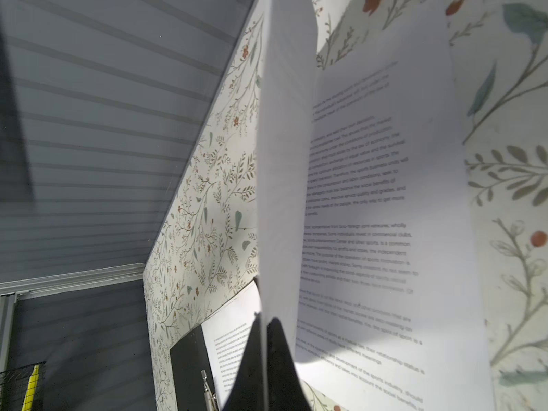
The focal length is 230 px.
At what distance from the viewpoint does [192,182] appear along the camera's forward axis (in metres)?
0.496

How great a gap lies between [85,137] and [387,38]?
1.656 feet

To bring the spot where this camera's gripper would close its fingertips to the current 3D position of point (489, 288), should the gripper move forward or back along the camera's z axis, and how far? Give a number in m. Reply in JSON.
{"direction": "forward", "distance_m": 0.044}

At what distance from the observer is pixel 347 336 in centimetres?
21.0

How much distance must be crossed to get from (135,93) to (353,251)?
16.74 inches

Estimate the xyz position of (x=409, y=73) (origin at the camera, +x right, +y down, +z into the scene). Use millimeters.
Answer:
(99, -91, 169)

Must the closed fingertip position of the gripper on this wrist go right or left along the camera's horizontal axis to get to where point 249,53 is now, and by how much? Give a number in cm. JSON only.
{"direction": "left", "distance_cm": 3.1}

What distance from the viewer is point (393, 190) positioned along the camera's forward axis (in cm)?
17.9

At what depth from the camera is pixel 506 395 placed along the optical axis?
0.135 m

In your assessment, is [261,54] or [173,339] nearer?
[261,54]

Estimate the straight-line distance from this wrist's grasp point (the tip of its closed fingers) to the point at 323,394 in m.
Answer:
0.191

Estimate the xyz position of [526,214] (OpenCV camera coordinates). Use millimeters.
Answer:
(135, 4, 127)

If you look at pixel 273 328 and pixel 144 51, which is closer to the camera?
pixel 273 328

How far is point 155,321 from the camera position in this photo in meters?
0.732

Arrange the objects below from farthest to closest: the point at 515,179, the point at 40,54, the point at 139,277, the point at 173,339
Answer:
1. the point at 139,277
2. the point at 173,339
3. the point at 40,54
4. the point at 515,179

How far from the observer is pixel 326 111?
0.742 ft

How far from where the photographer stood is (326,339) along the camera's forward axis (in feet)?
0.749

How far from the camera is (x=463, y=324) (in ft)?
0.486

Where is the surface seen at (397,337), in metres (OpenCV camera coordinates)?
(0.093, 0.093, 0.178)

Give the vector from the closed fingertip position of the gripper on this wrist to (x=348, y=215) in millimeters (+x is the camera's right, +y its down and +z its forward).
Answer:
(70, -40, 113)

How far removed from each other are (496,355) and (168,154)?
0.578 metres

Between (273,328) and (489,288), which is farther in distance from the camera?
(489,288)

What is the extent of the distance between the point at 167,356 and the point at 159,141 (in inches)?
21.44

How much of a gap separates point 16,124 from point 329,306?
1.755 ft

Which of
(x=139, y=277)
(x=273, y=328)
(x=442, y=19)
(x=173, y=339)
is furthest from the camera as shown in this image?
(x=139, y=277)

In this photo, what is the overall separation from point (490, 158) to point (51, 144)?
0.602 metres

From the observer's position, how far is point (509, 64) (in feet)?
0.429
